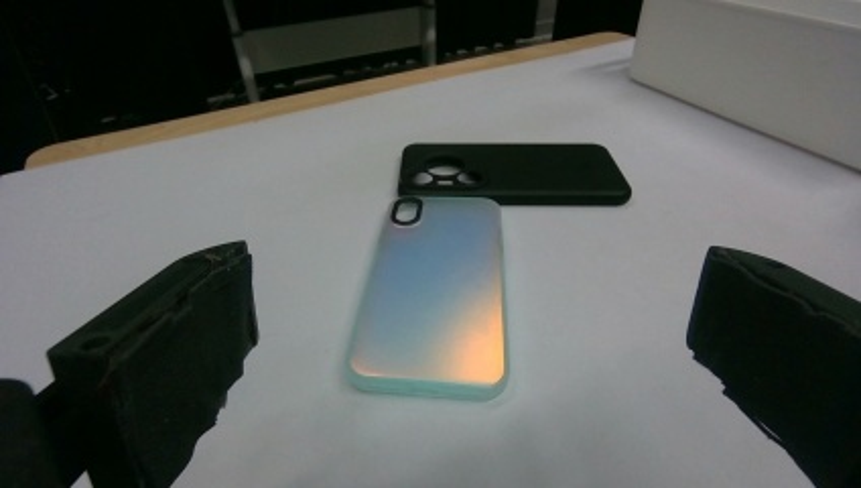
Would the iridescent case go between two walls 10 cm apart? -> Yes
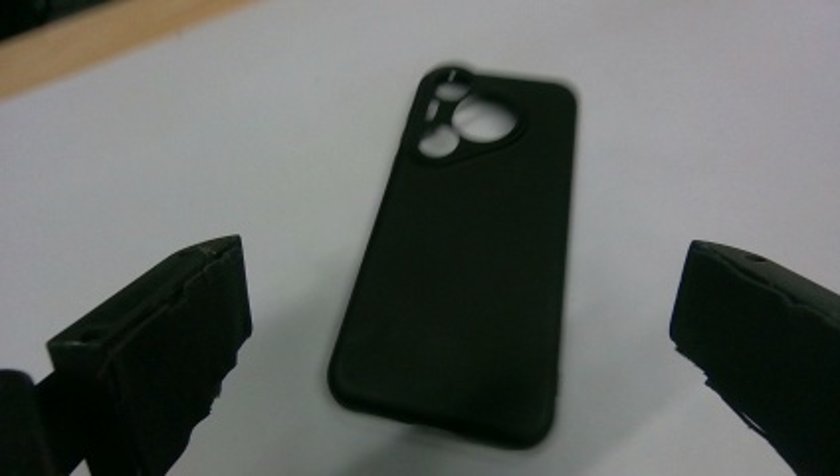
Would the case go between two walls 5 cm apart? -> No
